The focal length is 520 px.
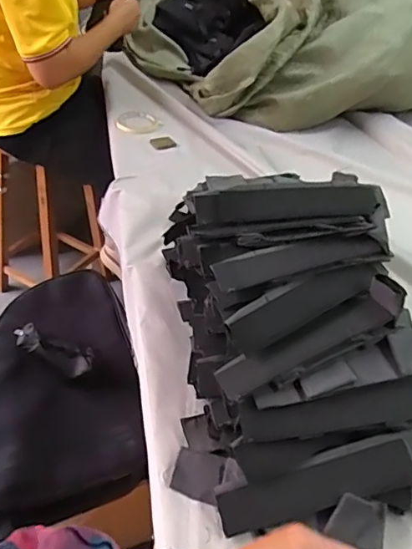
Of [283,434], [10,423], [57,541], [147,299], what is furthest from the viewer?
[10,423]

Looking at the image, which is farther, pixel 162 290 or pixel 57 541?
pixel 162 290

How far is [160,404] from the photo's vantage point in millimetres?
595

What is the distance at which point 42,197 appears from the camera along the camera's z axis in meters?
1.388

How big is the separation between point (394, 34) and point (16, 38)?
79.3 centimetres

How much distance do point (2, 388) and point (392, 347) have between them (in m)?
0.708

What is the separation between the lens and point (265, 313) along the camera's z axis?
53.4cm

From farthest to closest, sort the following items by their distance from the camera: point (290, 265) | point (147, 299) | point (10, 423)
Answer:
point (10, 423) → point (147, 299) → point (290, 265)

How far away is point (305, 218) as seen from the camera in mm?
591

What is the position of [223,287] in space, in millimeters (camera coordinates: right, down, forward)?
(17, 13, 528)

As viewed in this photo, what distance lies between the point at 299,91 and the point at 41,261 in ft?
3.688

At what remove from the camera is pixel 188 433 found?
55.2 cm

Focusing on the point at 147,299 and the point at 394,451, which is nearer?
the point at 394,451

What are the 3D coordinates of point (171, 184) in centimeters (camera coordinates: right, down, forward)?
(-6.3, -16.6, 93.7)

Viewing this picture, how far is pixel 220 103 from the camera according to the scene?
111.7cm

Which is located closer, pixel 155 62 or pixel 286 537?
pixel 286 537

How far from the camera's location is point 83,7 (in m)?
1.337

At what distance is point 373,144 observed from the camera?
1.100 meters

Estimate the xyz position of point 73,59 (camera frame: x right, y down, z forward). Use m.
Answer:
(-0.289, -0.467, 1.088)

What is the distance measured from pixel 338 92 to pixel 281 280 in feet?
2.341

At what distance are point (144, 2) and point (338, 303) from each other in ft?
4.262

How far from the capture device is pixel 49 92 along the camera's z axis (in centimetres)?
115.1

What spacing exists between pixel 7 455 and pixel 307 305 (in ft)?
1.935
